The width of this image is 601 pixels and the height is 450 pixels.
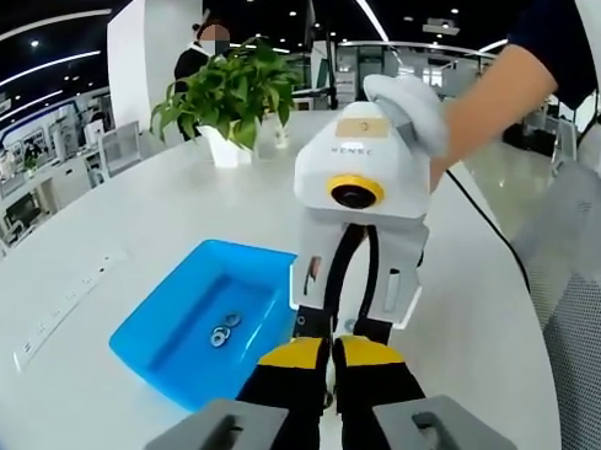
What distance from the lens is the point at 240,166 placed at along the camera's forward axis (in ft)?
2.210

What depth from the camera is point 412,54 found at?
14.429 feet

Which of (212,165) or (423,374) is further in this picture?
(212,165)

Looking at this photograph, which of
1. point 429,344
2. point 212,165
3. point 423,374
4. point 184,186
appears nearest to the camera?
point 423,374

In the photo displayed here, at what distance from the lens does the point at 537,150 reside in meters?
3.140

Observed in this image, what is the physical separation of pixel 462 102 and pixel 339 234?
166 millimetres

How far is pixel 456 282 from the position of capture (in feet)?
0.824

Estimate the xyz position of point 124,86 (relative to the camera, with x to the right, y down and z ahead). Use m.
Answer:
(-2.267, -1.689, 2.351)

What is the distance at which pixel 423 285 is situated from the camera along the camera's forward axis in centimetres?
25.6

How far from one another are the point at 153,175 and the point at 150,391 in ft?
2.403

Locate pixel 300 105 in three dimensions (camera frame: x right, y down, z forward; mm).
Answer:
(-23, -1306, 2623)

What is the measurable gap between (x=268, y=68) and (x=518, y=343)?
692 millimetres

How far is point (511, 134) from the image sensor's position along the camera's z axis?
11.239 feet

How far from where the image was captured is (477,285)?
239 millimetres

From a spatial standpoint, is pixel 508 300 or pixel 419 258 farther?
pixel 508 300

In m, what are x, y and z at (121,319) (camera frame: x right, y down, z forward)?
(-0.221, 0.113, 0.244)

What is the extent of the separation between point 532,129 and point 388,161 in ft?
17.944

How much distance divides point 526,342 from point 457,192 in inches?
13.87

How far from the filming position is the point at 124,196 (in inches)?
23.90

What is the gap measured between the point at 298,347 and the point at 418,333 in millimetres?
157

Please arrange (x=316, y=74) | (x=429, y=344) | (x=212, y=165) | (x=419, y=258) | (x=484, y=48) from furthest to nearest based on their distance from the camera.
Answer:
(x=484, y=48), (x=316, y=74), (x=212, y=165), (x=429, y=344), (x=419, y=258)

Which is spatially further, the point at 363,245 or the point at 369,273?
the point at 363,245

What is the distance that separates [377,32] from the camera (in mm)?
4278
